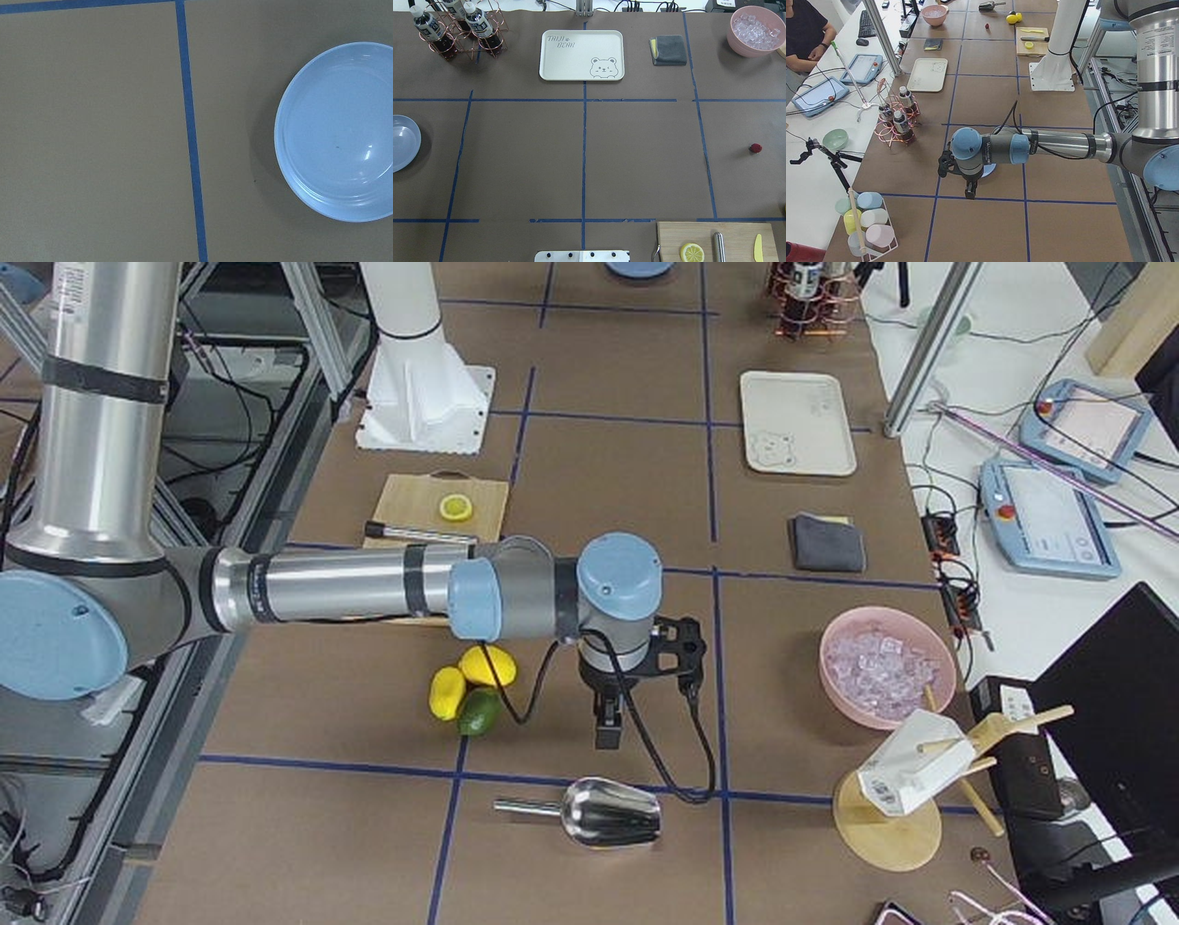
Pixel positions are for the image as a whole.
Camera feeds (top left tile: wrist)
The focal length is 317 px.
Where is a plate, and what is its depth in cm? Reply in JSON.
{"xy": [347, 133], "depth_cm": 37.5}
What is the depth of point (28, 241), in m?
0.36
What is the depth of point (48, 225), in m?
0.36
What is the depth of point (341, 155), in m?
0.38
